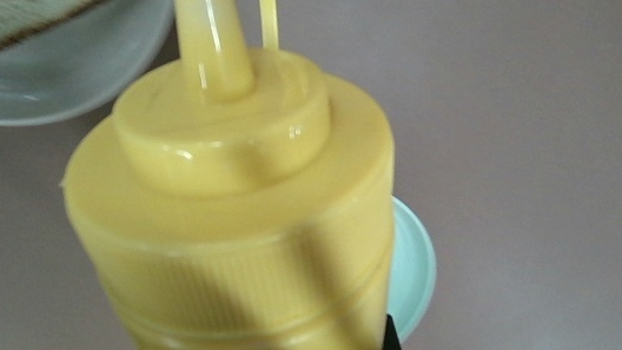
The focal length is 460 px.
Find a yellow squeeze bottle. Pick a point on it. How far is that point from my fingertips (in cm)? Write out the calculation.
Where the fingertips would meet: at (296, 337), depth ≈ 16.4 cm
Yellow squeeze bottle: at (227, 196), depth ≈ 6.9 cm
Ahead = object depth - fingertip depth = 6.9 - 16.4 = -9.5 cm
Right of the fingertips ≈ -0.4 cm
Down from the fingertips ≈ -5.6 cm
Total distance = √(ahead² + right² + down²) = √((-9.5)² + (-0.4)² + (-5.6)²) = 11.0 cm
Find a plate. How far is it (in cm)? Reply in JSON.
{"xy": [414, 258], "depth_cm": 37.7}
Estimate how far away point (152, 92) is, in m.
0.077
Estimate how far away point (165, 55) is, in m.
0.290
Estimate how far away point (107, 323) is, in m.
0.363
